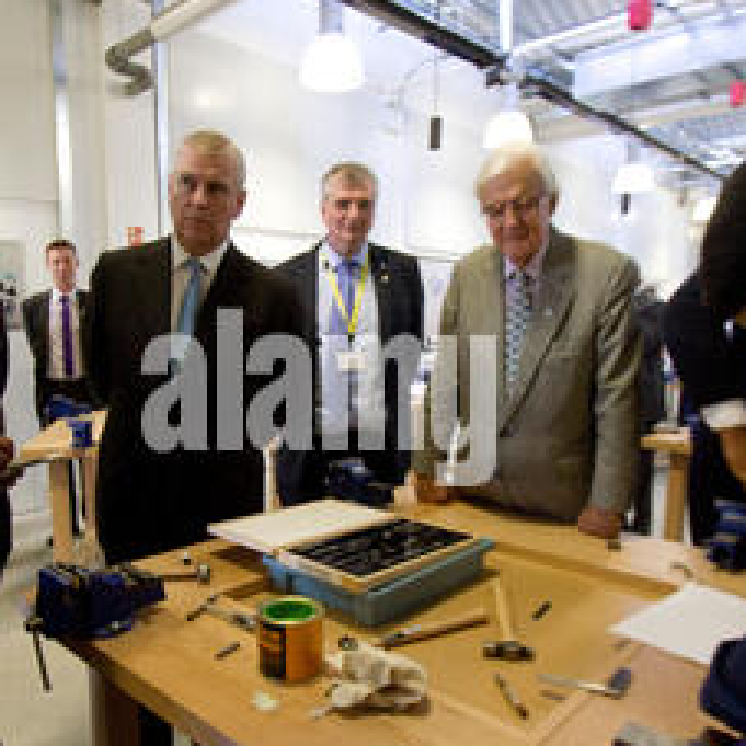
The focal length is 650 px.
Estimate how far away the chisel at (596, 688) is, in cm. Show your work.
Opposite edges: (539, 681), (633, 673)
Real size parallel to the image plane ≈ 12.4 cm
Size in pixels = sqrt((633 - 539)^2 + (681 - 673)^2) = 94 px
Depth = focal length * real size / size in pixels = 650 * 12.4 / 94 = 85.7 cm
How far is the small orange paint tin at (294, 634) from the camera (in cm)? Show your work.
Opposite edges: (290, 595), (290, 683)
Real size parallel to the image plane ≈ 11.9 cm
Size in pixels = 683 - 595 = 88 px
Depth = focal length * real size / size in pixels = 650 * 11.9 / 88 = 87.9 cm
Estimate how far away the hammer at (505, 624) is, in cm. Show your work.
Opposite edges: (494, 579), (530, 659)
Real size parallel to the image plane ≈ 13.1 cm
Size in pixels = sqrt((530 - 494)^2 + (659 - 579)^2) = 88 px
Depth = focal length * real size / size in pixels = 650 * 13.1 / 88 = 96.8 cm
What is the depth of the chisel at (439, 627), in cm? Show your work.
Opposite edges: (375, 644), (488, 614)
Real size parallel to the image plane ≈ 18.4 cm
Size in pixels = sqrt((488 - 375)^2 + (644 - 614)^2) = 117 px
Depth = focal length * real size / size in pixels = 650 * 18.4 / 117 = 102.2 cm
